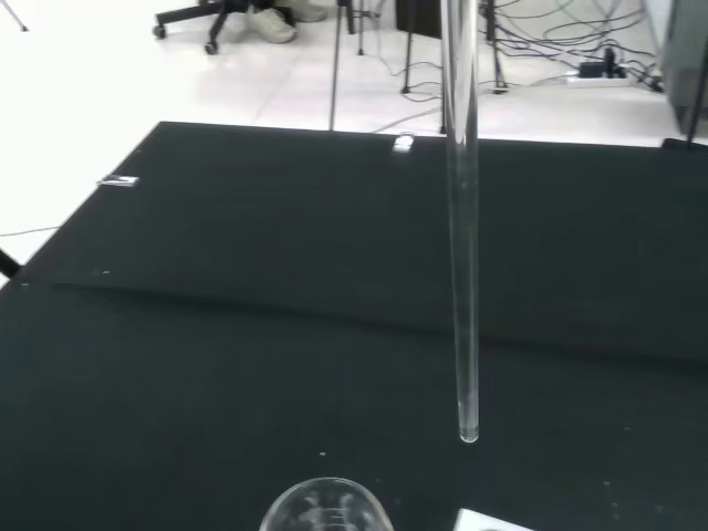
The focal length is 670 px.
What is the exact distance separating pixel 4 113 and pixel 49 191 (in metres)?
0.68

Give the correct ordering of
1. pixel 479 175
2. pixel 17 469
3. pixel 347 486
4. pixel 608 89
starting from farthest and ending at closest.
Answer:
1. pixel 608 89
2. pixel 479 175
3. pixel 17 469
4. pixel 347 486

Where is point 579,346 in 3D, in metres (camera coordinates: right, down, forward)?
(0.185, 0.067, 0.566)

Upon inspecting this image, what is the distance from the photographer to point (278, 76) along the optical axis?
8.877 feet

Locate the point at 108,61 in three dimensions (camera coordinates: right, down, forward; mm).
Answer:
(-1067, -884, 2931)

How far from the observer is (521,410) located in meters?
0.52

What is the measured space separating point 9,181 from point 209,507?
81.97 inches

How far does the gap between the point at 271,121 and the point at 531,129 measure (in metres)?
0.91

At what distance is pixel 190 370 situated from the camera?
0.58m

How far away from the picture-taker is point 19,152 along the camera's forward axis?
2383mm

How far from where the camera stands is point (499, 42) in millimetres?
2802

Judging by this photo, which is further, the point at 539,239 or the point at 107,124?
the point at 107,124

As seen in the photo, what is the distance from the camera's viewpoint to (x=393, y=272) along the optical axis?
65.6 cm

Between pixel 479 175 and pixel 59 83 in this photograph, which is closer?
pixel 479 175

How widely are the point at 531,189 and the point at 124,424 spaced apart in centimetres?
47.5

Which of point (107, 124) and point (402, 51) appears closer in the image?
point (107, 124)

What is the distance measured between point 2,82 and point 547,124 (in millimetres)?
2207

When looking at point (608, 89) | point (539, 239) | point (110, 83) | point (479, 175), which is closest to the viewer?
point (539, 239)

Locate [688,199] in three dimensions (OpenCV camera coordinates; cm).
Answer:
(34.4, -7.0, 70.8)

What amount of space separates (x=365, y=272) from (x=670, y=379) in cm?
28.0

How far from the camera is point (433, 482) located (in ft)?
1.58

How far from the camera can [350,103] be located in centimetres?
247.8

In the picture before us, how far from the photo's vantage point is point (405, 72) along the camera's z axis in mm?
2562
